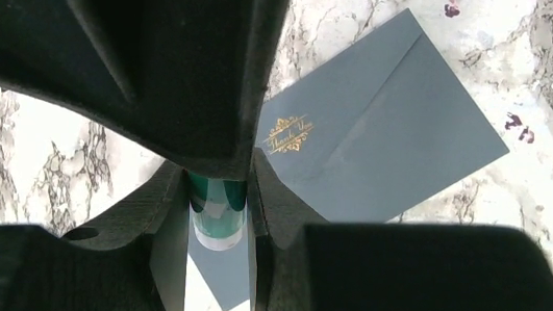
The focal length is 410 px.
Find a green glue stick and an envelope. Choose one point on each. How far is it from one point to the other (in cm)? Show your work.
Green glue stick: pixel (218, 199), depth ≈ 13.2 cm
Envelope: pixel (379, 128), depth ≈ 26.9 cm
Difference across the image ≈ 10.1 cm
Depth difference = 26.9 - 13.2 = 13.7 cm
Total distance = sqrt(difference across the image^2 + depth difference^2) = sqrt(10.1^2 + 13.7^2) = 17.0 cm
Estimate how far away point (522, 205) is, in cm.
25.0
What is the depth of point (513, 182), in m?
0.251
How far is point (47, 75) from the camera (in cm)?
7.0
